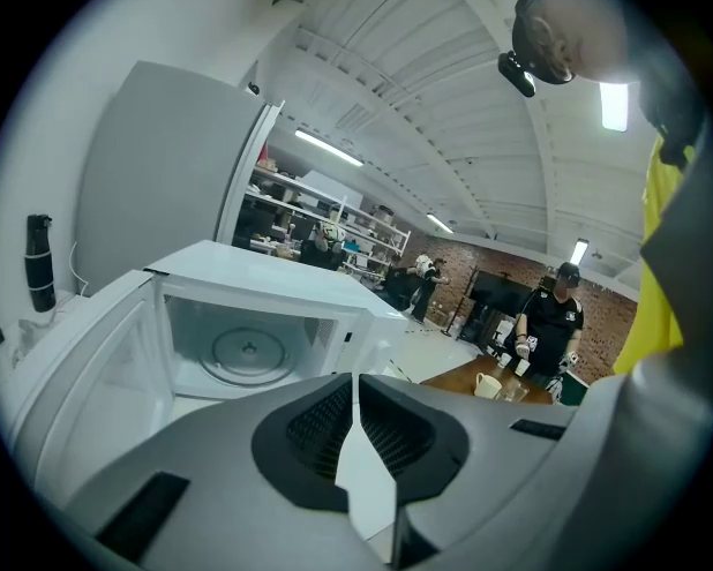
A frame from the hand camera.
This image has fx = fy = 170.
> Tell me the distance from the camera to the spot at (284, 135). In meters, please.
About 2.59 m.
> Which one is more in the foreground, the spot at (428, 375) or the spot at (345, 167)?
The spot at (428, 375), it seems.
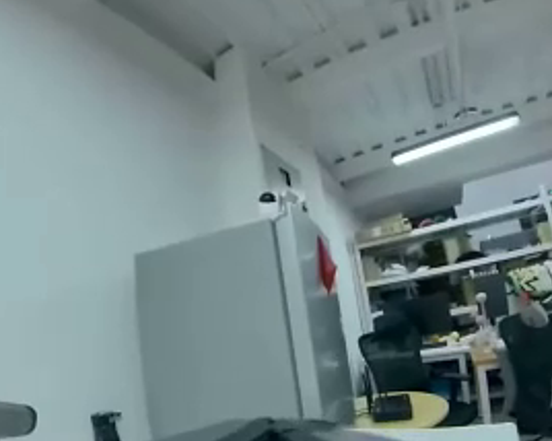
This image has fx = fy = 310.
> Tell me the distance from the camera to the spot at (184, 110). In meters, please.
About 1.61 m.
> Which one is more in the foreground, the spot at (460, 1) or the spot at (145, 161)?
The spot at (145, 161), it seems.
